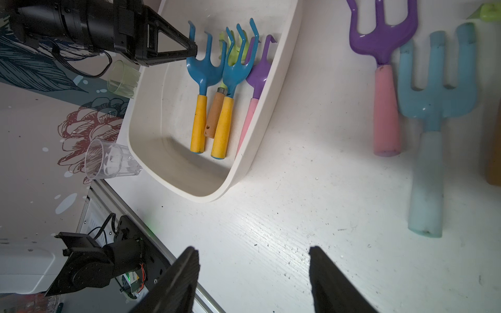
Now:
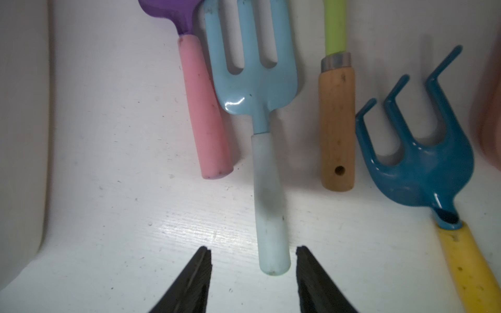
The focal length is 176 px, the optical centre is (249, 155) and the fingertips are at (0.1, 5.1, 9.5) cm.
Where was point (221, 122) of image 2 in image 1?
[397, 121]
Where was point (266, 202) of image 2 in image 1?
[427, 181]
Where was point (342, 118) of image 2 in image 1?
out of view
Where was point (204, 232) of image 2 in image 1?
[357, 195]
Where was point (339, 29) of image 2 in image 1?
out of view
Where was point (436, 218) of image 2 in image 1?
out of view
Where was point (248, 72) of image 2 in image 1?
[429, 90]
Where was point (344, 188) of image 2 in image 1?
out of view
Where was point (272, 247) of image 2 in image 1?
[429, 213]
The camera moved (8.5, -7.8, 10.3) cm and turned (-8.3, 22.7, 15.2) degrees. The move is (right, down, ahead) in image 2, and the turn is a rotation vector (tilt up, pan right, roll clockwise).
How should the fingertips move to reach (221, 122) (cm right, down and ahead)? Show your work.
Same point in image 1: (397, 121)
Lens distortion: small
With the camera's turn undone = (397, 121) rotated by (8.3, -22.7, -15.2) degrees = (294, 79)
Disparity in x = 294 - 221 = 73 px
Pixels from centre = 294 - 249 = 45 px
Depth = (focal length * move right - pixels from centre * move ahead) / disparity = (176 * 8.5 - 45 * 10.3) / 73 = (1496 - 463.5) / 73 = 1032.5 / 73 = 14.1 cm
Right of the camera ≈ -2.3 cm
Down from the camera ≈ -2.4 cm
From the fingertips = (right, down, depth) - fingertips = (-2.3, -2.4, 14.1) - (0.1, 5.1, 9.5) = (-2.4, -7.5, 4.6) cm
Between the fingers? no
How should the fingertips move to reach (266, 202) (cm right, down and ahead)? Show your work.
Same point in image 1: (427, 181)
Lens distortion: small
With the camera's turn undone = (427, 181) rotated by (8.3, -22.7, -15.2) degrees = (321, 124)
Disparity in y = 124 - 202 = -78 px
Pixels from centre = 124 - 155 = -31 px
Depth = (focal length * move down - pixels from centre * move ahead) / disparity = (176 * (-7.8) - (-31) * 10.3) / (-78) = (-1372.8 - (-319.3)) / (-78) = -1053.5 / (-78) = 13.5 cm
Right of the camera ≈ 1.3 cm
Down from the camera ≈ 3.4 cm
From the fingertips = (right, down, depth) - fingertips = (1.3, 3.4, 13.5) - (0.1, 5.1, 9.5) = (1.2, -1.7, 4.0) cm
Between the fingers? no
